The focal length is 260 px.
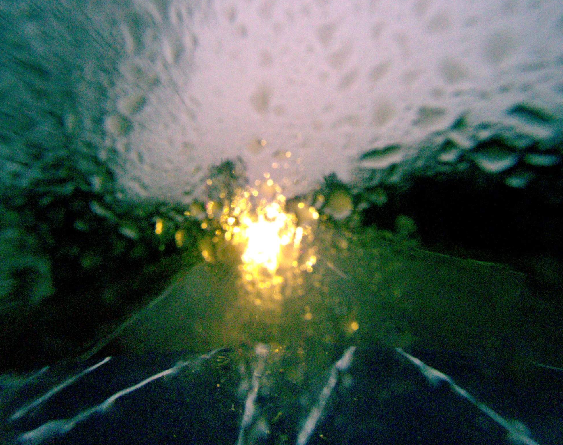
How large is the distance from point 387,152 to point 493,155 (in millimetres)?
11143

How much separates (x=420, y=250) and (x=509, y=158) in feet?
22.6

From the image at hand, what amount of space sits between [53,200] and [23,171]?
130 cm

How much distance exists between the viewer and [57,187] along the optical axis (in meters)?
6.59

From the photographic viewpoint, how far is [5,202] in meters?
5.52

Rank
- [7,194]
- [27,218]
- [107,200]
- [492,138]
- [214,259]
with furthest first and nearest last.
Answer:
[492,138] → [214,259] → [107,200] → [27,218] → [7,194]

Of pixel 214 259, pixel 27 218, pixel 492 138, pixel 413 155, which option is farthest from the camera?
pixel 413 155

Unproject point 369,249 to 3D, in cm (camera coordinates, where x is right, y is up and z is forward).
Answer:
(365, -114, 1141)

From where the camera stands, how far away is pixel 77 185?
6817 millimetres

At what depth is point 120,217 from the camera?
8563 mm

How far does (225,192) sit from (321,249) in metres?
26.3

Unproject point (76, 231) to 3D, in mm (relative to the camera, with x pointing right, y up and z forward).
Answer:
(-5632, -236, 6814)

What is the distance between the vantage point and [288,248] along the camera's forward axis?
40.0 ft

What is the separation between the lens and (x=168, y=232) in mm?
11945

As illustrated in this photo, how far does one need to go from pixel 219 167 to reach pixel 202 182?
124 inches

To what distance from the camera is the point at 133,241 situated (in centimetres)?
917

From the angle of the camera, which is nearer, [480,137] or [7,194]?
[7,194]

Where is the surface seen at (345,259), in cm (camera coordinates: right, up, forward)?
(217, -127, 924)

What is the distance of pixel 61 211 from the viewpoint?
20.9 feet

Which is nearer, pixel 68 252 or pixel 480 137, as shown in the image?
pixel 68 252

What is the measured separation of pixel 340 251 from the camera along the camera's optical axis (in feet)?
35.7

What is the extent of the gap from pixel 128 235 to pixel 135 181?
199 centimetres

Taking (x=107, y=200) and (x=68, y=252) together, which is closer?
(x=68, y=252)
